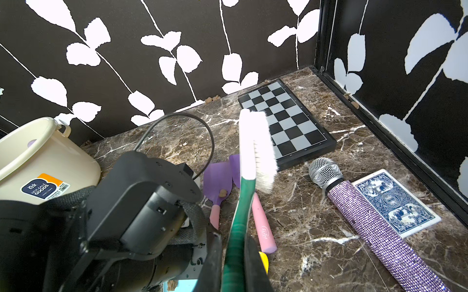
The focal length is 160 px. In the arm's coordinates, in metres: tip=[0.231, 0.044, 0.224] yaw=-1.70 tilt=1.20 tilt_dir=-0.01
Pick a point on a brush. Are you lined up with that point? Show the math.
Brush: at (244, 181)
Where the gripper would land, going straight down: (232, 243)
Offset right in the picture ~ 0.009 m
Offset up in the picture ~ 0.035 m
Picture right, in the arm's axes = (cos(yaw), sin(yaw)) = (cos(-1.70), sin(-1.70)) = (-0.129, -0.992)
Picture up, in the arm's axes = (-sin(yaw), cos(yaw)) = (0.992, -0.129)
Move = offset right * picture right + offset up * picture up = 0.009 * (-0.129, -0.992) + 0.035 * (0.992, -0.129) = (0.034, -0.013) m
Goal = tip + move = (0.231, 0.044) + (0.034, -0.013) = (0.265, 0.031) m
Length of the move = sqrt(0.034**2 + (-0.013)**2) = 0.036 m
Lined up (within 0.02 m)? 0.036 >= 0.02, so no
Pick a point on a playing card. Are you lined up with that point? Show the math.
Playing card: at (394, 202)
Where the gripper would land, going straight down: (232, 243)
Offset right in the picture ~ 0.202 m
Offset up in the picture ~ 0.089 m
Picture right, in the arm's axes = (cos(yaw), sin(yaw)) = (cos(-1.70), sin(-1.70)) = (-0.129, -0.992)
Picture up, in the arm's axes = (-sin(yaw), cos(yaw)) = (0.992, -0.129)
Move = offset right * picture right + offset up * picture up = 0.202 * (-0.129, -0.992) + 0.089 * (0.992, -0.129) = (0.062, -0.212) m
Goal = tip + move = (0.231, 0.044) + (0.062, -0.212) = (0.293, -0.168) m
Length of the move = sqrt(0.062**2 + (-0.212)**2) = 0.221 m
Lined up (within 0.02 m)? 0.221 >= 0.02, so no
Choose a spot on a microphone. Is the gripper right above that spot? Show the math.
Microphone: at (367, 210)
Where the gripper would land, going straight down: (232, 243)
Offset right in the picture ~ 0.150 m
Offset up in the picture ~ 0.073 m
Picture right, in the arm's axes = (cos(yaw), sin(yaw)) = (cos(-1.70), sin(-1.70)) = (-0.129, -0.992)
Picture up, in the arm's axes = (-sin(yaw), cos(yaw)) = (0.992, -0.129)
Move = offset right * picture right + offset up * picture up = 0.150 * (-0.129, -0.992) + 0.073 * (0.992, -0.129) = (0.053, -0.158) m
Goal = tip + move = (0.231, 0.044) + (0.053, -0.158) = (0.284, -0.114) m
Length of the move = sqrt(0.053**2 + (-0.158)**2) = 0.167 m
Lined up (within 0.02 m)? 0.167 >= 0.02, so no
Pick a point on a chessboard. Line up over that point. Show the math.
Chessboard: at (286, 118)
Where the gripper would land, going straight down: (232, 243)
Offset right in the picture ~ 0.083 m
Offset up in the picture ~ 0.302 m
Picture right, in the arm's axes = (cos(yaw), sin(yaw)) = (cos(-1.70), sin(-1.70)) = (-0.129, -0.992)
Picture up, in the arm's axes = (-sin(yaw), cos(yaw)) = (0.992, -0.129)
Move = offset right * picture right + offset up * picture up = 0.083 * (-0.129, -0.992) + 0.302 * (0.992, -0.129) = (0.289, -0.121) m
Goal = tip + move = (0.231, 0.044) + (0.289, -0.121) = (0.520, -0.077) m
Length of the move = sqrt(0.289**2 + (-0.121)**2) = 0.313 m
Lined up to begin with (within 0.02 m)? 0.313 >= 0.02, so no
